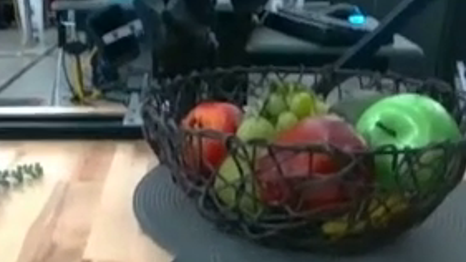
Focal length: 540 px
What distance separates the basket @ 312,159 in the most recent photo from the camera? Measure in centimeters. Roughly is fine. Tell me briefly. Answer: 43 centimeters.
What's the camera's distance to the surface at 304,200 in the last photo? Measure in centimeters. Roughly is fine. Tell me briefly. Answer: Maybe 45 centimeters.
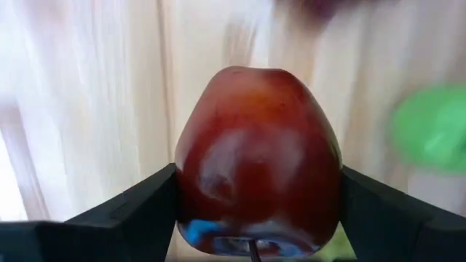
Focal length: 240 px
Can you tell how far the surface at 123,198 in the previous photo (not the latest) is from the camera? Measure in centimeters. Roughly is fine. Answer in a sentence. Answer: I'd estimate 59 centimeters.
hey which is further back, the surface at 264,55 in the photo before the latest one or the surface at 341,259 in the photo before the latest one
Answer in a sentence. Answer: The surface at 264,55 in the photo before the latest one is further away.
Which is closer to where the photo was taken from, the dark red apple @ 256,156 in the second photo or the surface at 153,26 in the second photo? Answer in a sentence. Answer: The dark red apple @ 256,156 in the second photo is nearer the lens.
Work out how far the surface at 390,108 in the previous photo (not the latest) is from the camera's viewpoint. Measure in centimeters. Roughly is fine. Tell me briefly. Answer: Approximately 48 centimeters.
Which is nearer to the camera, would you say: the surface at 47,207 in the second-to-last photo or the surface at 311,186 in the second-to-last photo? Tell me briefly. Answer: the surface at 311,186 in the second-to-last photo
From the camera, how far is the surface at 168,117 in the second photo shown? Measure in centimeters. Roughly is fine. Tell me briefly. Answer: Looks like 27 centimeters.
